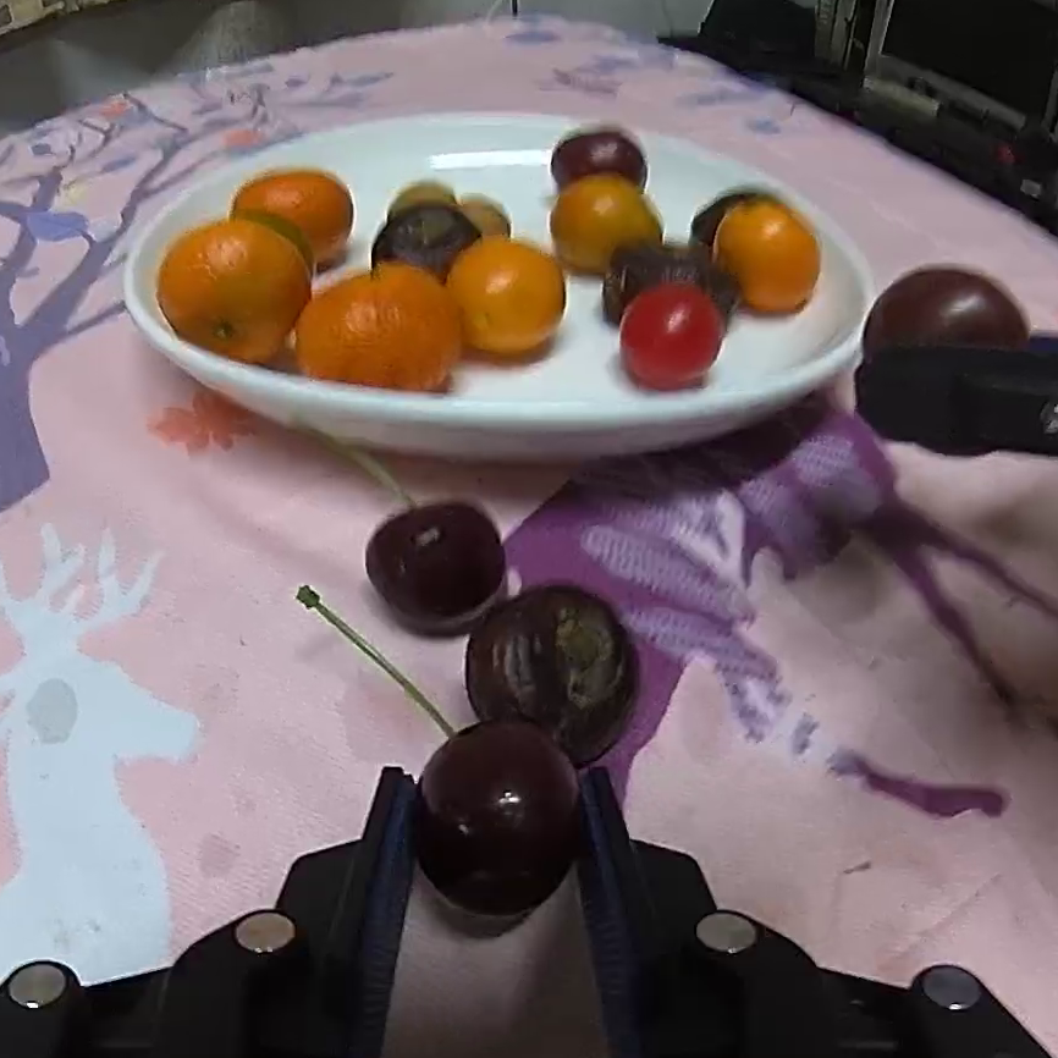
Operator: Which way, left or right, should the dark cherry be dragged across the image to reach the plum?
Robot: right
Operator: What horizontal direction, left or right, takes the dark brown fruit at pixel [552, 668] to the plum in this picture?
Robot: right
Operator: Is the dark cherry too wide relative to a 1.5 in gripper opening? Yes or no?
Robot: no
Operator: Relative to the photo, should the plum be pushed down or up so it arrives at the dark brown fruit at pixel [552, 668]?
Robot: down
